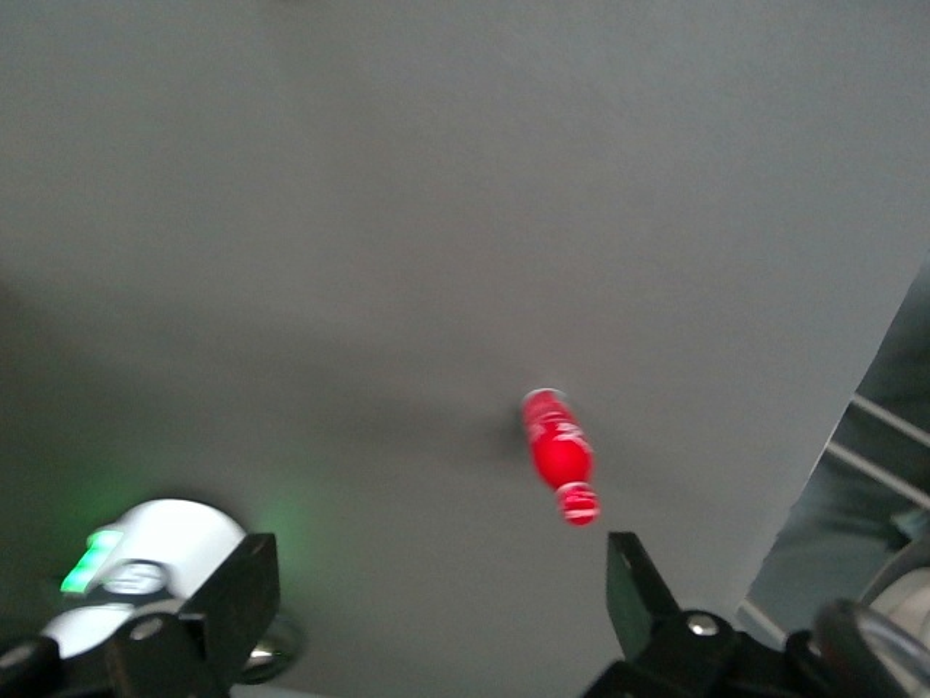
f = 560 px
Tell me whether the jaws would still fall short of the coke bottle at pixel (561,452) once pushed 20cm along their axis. yes
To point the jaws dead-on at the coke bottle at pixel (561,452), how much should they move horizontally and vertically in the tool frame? Go 8.3cm right and 7.2cm down.
